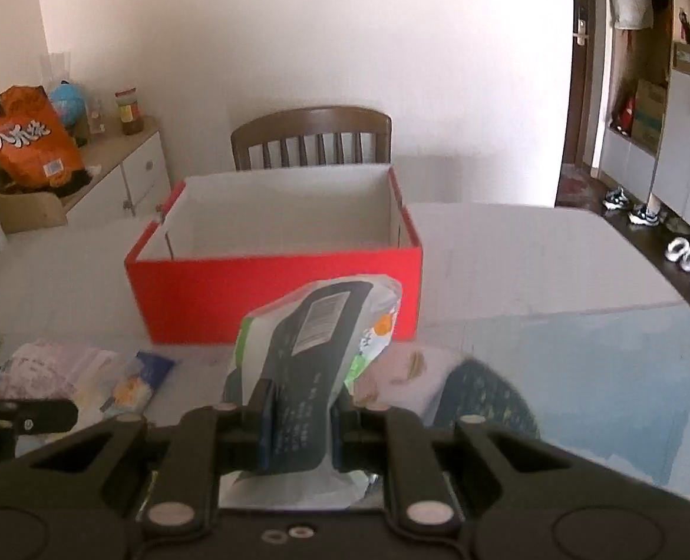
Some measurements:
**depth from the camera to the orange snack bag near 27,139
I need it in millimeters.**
approximately 635 mm

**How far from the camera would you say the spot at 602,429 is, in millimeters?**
approximately 332 mm

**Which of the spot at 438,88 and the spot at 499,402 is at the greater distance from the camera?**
the spot at 438,88

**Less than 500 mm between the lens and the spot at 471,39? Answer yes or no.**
no

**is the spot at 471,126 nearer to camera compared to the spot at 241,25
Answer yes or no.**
no

